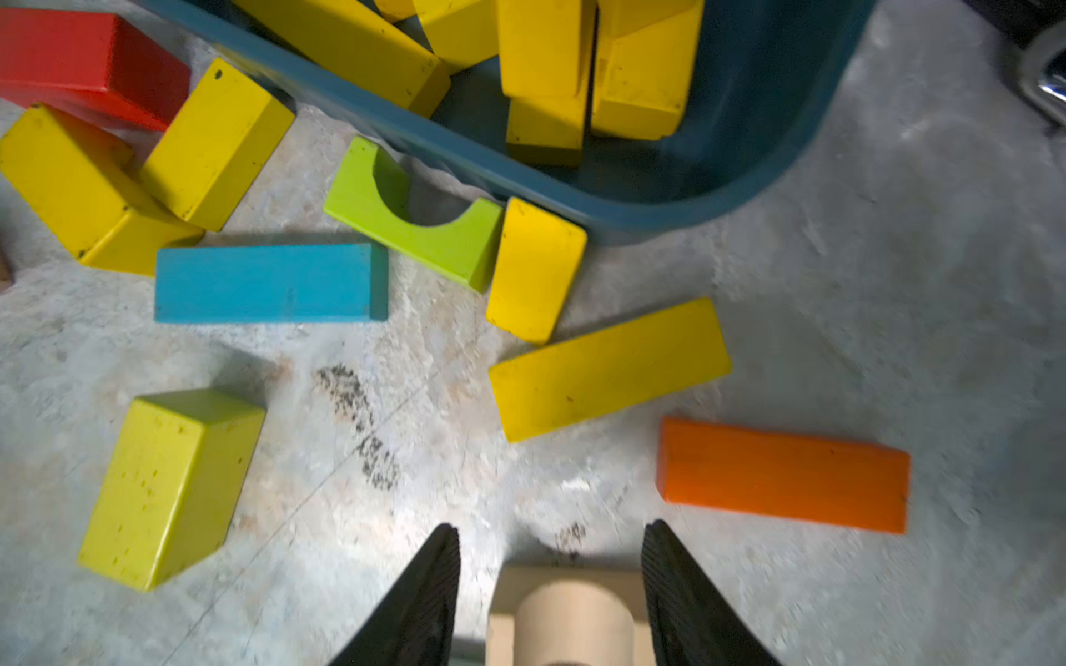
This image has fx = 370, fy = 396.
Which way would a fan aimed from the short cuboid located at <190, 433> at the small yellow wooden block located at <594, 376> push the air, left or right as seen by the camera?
right
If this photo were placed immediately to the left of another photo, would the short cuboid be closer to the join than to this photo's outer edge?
no
